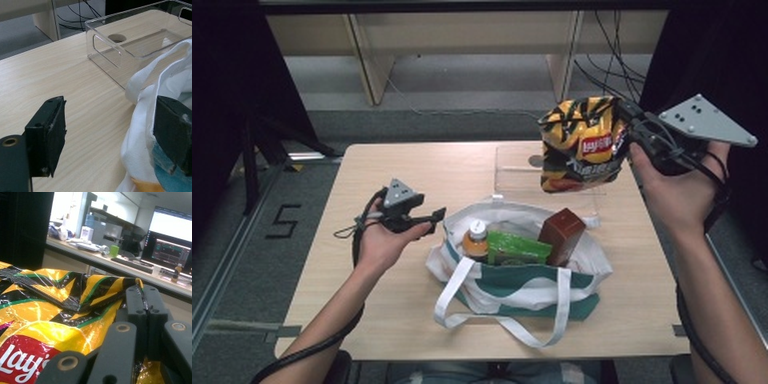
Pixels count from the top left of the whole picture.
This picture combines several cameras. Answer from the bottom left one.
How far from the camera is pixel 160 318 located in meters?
0.076

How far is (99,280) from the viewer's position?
0.168 meters

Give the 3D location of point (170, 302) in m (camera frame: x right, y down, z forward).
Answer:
(0.660, 0.133, 1.473)

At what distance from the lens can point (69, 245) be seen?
6.091 feet

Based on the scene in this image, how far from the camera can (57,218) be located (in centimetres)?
220.5

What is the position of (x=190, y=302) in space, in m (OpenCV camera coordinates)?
(0.557, 0.088, 0.958)

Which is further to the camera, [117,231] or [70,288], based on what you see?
[117,231]

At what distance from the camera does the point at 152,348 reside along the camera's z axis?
7.8 cm

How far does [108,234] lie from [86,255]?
3329 millimetres

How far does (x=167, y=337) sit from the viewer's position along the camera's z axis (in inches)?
2.53

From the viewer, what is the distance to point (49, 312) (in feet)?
0.508

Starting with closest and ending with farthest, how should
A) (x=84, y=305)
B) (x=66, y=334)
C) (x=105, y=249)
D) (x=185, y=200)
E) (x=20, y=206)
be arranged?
1. (x=66, y=334)
2. (x=84, y=305)
3. (x=20, y=206)
4. (x=105, y=249)
5. (x=185, y=200)

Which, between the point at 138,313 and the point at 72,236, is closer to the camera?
the point at 138,313

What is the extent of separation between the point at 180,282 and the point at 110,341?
157.4 centimetres

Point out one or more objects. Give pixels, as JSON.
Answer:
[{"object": "chip bag", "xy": [34, 320]}]

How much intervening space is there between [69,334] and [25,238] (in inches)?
58.51

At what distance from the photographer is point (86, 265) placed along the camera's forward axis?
1.795 meters

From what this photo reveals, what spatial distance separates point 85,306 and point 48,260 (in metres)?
1.973
